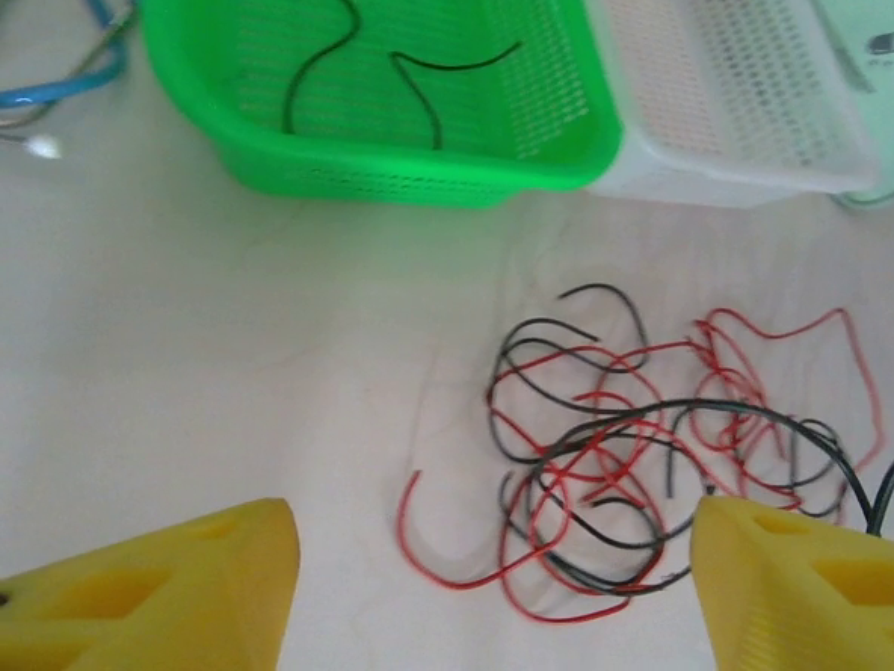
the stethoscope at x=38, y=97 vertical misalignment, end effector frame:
up by 39 millimeters
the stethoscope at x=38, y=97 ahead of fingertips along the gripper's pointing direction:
243 millimeters
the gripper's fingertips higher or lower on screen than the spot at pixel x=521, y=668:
higher
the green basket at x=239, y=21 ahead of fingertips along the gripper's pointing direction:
359 millimeters
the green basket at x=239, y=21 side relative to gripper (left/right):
left
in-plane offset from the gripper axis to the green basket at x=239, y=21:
left by 165 millimeters, up by 73 millimeters
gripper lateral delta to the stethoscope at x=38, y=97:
left by 229 millimeters
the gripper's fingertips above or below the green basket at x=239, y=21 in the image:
below
